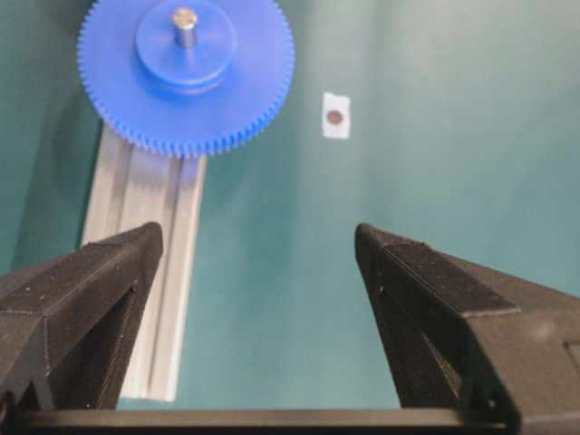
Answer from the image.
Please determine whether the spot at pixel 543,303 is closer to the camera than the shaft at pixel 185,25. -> Yes
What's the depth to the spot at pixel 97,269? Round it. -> About 0.12 m.
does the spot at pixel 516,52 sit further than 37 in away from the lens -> No
